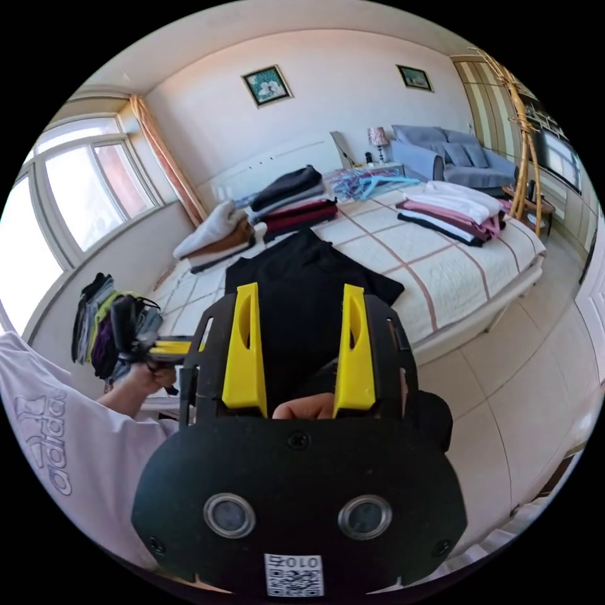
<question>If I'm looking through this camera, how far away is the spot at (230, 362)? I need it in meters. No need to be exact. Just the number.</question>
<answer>0.07</answer>
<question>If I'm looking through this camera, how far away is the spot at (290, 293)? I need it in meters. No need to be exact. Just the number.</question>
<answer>0.38</answer>
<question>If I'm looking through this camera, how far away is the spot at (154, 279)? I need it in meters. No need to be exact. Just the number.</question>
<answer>1.03</answer>
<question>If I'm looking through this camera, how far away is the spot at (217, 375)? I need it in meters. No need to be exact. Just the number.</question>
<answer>0.07</answer>
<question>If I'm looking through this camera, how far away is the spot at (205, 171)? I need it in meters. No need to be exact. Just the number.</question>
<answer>1.53</answer>
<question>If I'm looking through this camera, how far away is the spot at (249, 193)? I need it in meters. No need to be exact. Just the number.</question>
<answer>1.78</answer>
